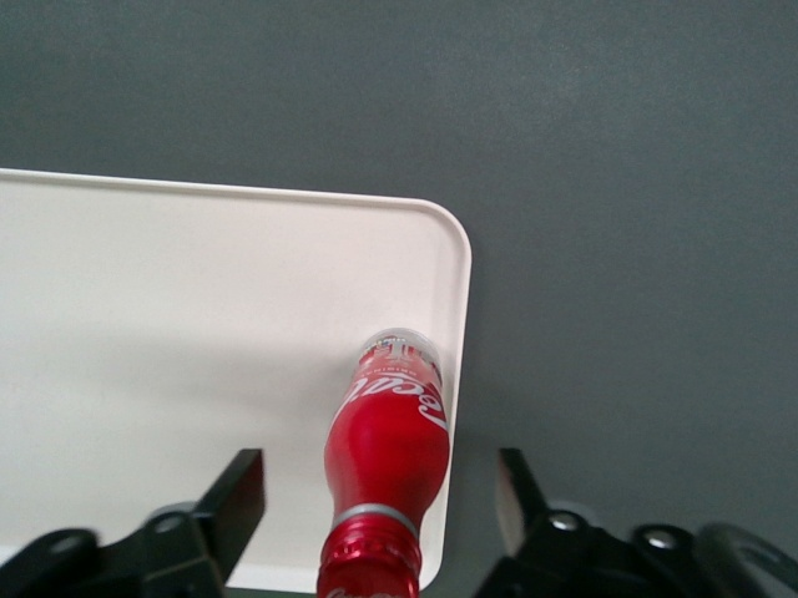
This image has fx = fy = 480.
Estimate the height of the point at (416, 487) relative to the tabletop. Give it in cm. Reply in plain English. The point at (416, 487) is 14.4 centimeters above the tabletop.
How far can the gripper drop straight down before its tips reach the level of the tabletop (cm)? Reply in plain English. The fingertips are 14.4 centimeters off the tabletop.
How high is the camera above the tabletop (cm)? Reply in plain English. The camera is 28.9 centimeters above the tabletop.
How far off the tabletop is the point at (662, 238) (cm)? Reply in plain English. The point at (662, 238) is 0.0 centimeters above the tabletop.
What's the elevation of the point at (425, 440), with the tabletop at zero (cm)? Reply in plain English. The point at (425, 440) is 12.8 centimeters above the tabletop.
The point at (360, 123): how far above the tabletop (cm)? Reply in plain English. The point at (360, 123) is 0.0 centimeters above the tabletop.
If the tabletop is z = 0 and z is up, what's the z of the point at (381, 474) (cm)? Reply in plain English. The point at (381, 474) is 14.5 centimeters above the tabletop.
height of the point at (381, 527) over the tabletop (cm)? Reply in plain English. Measured up from the tabletop, the point at (381, 527) is at 16.9 centimeters.
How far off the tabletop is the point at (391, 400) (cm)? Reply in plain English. Measured up from the tabletop, the point at (391, 400) is at 11.5 centimeters.
